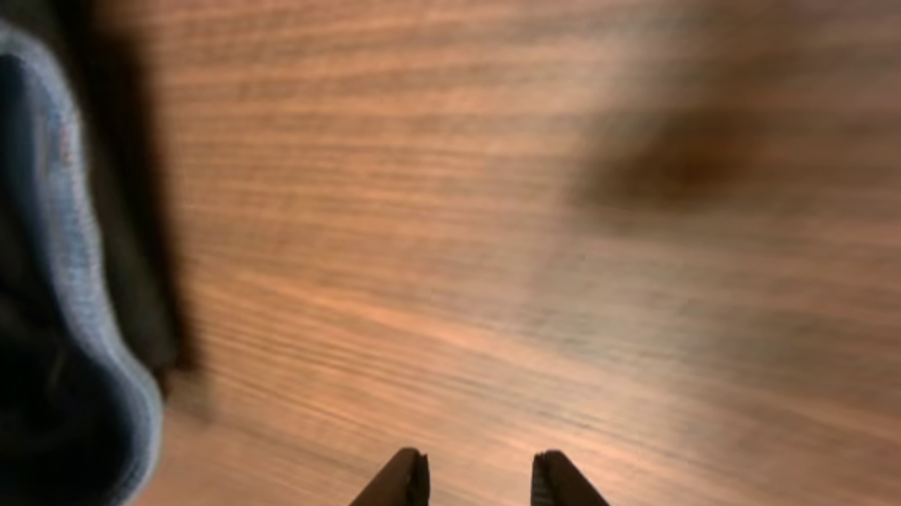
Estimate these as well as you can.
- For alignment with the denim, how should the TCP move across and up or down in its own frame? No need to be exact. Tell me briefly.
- 135 mm left and 28 mm up in the tool frame.
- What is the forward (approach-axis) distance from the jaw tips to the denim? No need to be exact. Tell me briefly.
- 88 mm or so.
